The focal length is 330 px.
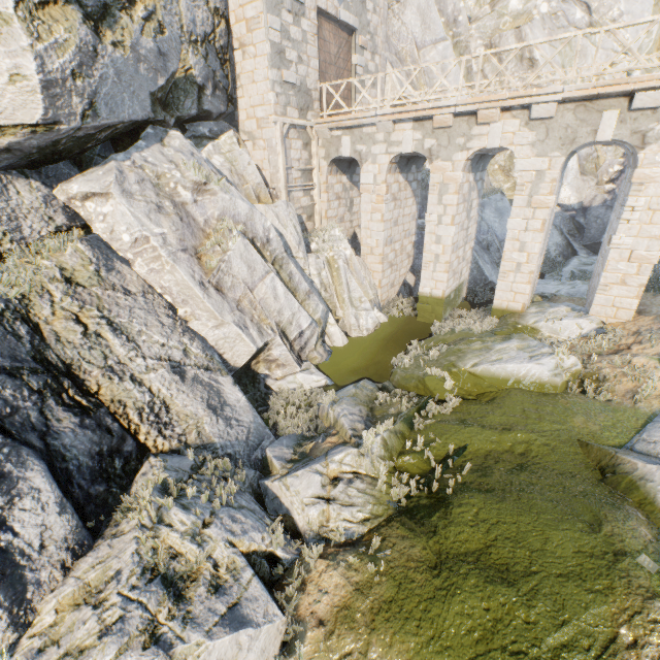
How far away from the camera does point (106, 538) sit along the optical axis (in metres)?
5.19

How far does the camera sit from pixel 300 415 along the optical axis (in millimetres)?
9742

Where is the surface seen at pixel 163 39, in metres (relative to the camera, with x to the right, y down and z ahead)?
(-4.73, -8.25, 9.38)

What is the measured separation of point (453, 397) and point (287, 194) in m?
10.4

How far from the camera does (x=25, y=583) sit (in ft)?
14.3

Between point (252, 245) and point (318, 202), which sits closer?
point (252, 245)

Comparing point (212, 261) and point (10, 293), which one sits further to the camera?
point (212, 261)

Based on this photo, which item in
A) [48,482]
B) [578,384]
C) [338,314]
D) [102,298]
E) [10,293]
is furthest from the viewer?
[338,314]

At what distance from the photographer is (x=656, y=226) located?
9.57 m

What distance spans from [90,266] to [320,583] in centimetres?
818

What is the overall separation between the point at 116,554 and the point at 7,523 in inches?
57.4

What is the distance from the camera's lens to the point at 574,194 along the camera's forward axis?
2181 centimetres

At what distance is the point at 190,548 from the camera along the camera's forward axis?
5176 mm

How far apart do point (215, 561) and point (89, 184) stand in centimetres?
872

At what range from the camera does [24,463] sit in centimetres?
492

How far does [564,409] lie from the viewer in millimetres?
7688

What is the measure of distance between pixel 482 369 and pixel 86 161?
12.1 m

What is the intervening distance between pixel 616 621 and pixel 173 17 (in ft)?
53.5

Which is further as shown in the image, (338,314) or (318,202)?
(318,202)

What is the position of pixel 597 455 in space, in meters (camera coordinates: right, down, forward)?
(5.31, 2.48, 6.54)

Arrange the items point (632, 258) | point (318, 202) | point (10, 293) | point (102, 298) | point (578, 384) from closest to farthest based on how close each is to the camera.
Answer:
1. point (10, 293)
2. point (102, 298)
3. point (578, 384)
4. point (632, 258)
5. point (318, 202)

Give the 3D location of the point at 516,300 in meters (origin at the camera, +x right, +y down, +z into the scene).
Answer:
(7.02, -1.11, 12.45)

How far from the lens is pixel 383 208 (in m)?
14.1
